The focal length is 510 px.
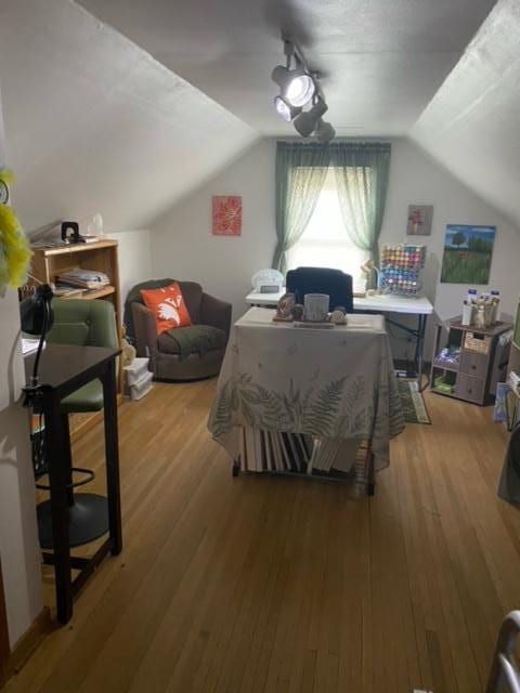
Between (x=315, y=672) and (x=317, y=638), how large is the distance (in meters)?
0.15

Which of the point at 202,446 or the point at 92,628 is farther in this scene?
the point at 202,446

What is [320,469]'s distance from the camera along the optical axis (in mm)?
2949

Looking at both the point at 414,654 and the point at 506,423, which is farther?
the point at 506,423

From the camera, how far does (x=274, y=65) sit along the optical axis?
2490 mm

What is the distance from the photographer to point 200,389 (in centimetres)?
441

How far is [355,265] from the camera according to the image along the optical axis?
5.14 metres

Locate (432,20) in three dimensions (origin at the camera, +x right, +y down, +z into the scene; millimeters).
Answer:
(616, -1165, 1828)

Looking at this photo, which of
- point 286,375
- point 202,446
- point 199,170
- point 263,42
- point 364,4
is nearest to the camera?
point 364,4

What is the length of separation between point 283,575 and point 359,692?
23.1 inches

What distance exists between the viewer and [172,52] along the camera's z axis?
2.28 meters

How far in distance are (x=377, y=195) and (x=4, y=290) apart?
4.01 metres

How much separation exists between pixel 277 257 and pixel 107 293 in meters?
2.02

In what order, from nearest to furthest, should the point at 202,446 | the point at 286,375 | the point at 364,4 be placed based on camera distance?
the point at 364,4
the point at 286,375
the point at 202,446

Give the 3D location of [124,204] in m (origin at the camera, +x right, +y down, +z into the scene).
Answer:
(-1.09, -1.15, 4.12)

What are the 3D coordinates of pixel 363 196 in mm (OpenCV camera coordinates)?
(985, -1429, 4883)

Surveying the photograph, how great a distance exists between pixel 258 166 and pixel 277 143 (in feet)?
0.95

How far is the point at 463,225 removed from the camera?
15.7 feet

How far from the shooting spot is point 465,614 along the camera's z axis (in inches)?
78.6

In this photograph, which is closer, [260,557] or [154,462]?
[260,557]

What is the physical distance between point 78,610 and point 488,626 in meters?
1.55

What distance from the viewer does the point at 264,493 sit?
2.81 meters

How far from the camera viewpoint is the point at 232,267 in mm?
5348
